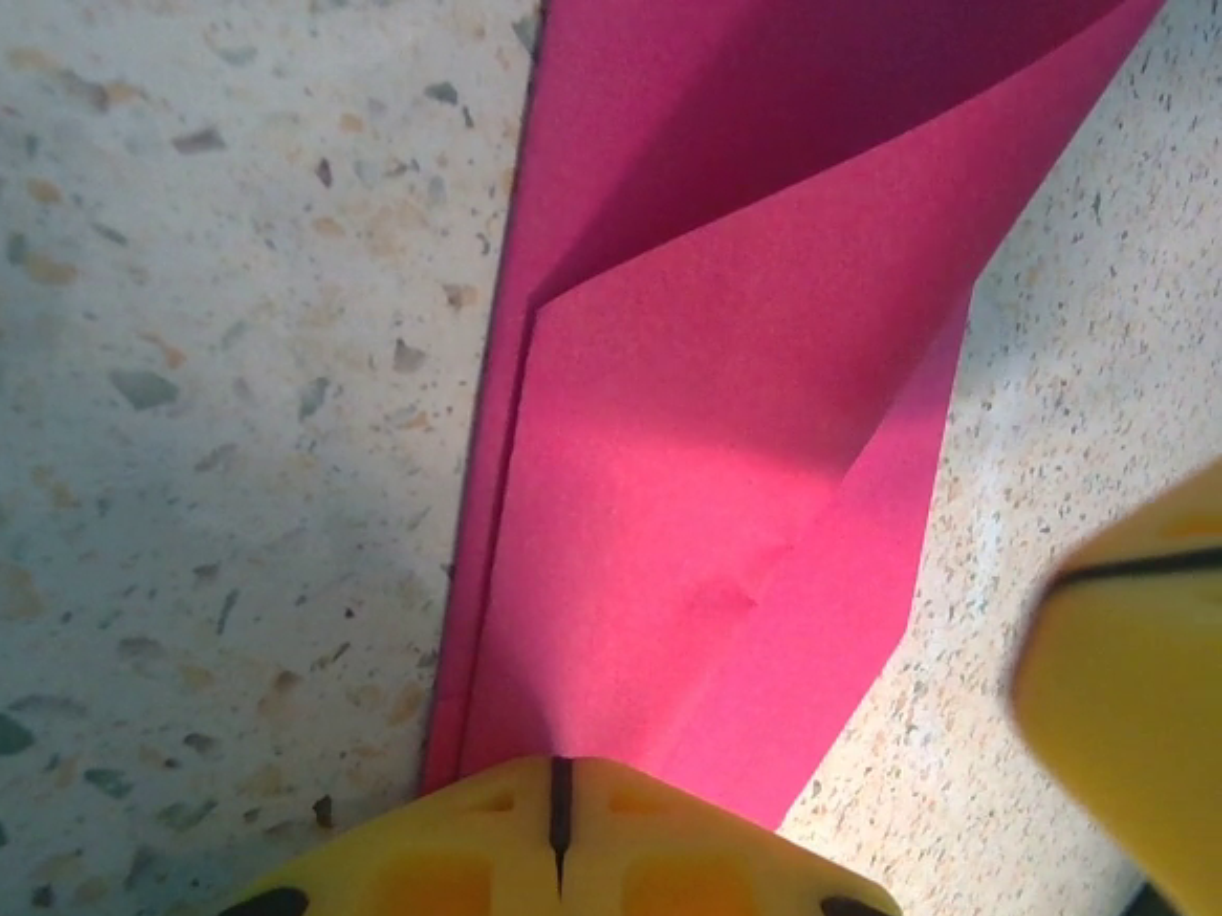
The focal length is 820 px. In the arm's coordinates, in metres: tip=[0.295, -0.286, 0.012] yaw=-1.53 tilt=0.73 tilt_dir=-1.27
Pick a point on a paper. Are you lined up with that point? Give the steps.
Paper: at (719, 483)
Where the gripper would land if lowered vertically: (544, 788)
Offset right in the picture ≈ 0.024 m
Offset up in the picture ≈ 0.033 m
Picture right, in the arm's axes = (cos(yaw), sin(yaw)) = (cos(-1.53), sin(-1.53)) = (0.041, -0.999)
Picture up, in the arm's axes = (-sin(yaw), cos(yaw)) = (0.999, 0.041)
Move = offset right × picture right + offset up × picture up = 0.024 × (0.041, -0.999) + 0.033 × (0.999, 0.041) = (0.034, -0.023) m
New position = tip + move = (0.295, -0.286) + (0.034, -0.023) = (0.329, -0.309) m
Length of the move = √(0.034² + (-0.023)²) = 0.041 m
Lined up (within 0.02 m)? 0.041 ≥ 0.02, so no
